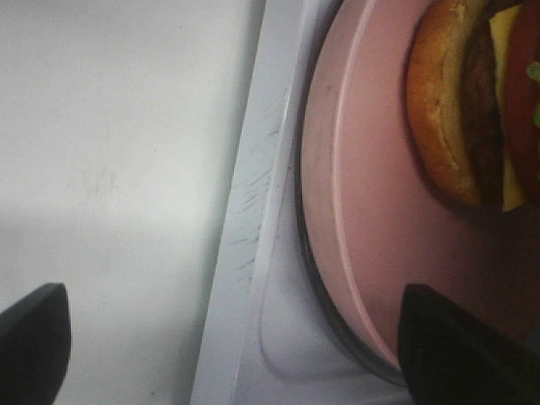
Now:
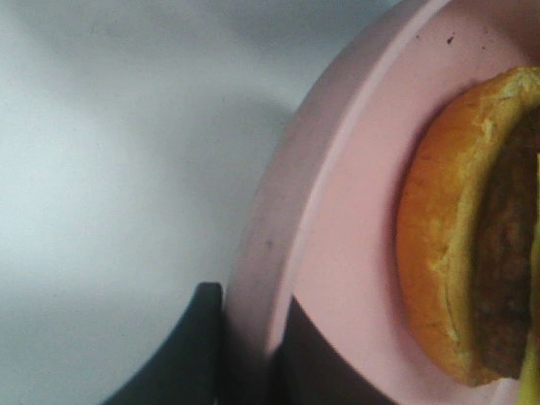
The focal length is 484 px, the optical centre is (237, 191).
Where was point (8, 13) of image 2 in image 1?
out of view
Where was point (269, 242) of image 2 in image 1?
moved
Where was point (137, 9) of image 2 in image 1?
out of view
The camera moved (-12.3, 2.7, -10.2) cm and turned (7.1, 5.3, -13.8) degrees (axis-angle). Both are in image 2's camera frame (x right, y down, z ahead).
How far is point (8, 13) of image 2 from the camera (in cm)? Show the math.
In image 1: out of view, so can't triangulate
Depth ≈ 17.7 cm
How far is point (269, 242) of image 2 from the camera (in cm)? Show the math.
In image 1: it moved, so can't triangulate
Depth ≈ 8.6 cm
